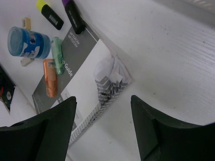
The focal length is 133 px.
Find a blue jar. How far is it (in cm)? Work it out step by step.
Location: (28, 42)
Opposite edges: (27, 56), (30, 30)
Size in the image = √((30 − 27)² + (56 − 30)²) = 26 px
Physical size ≈ 5.9 cm
Distance from the camera = focal length × physical size / size in the image = 133 × 5.9 / 26 = 30.2 cm
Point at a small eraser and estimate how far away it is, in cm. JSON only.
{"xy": [25, 22], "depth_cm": 37.0}
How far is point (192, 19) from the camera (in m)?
0.169
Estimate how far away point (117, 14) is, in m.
0.228
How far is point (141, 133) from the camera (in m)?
0.106
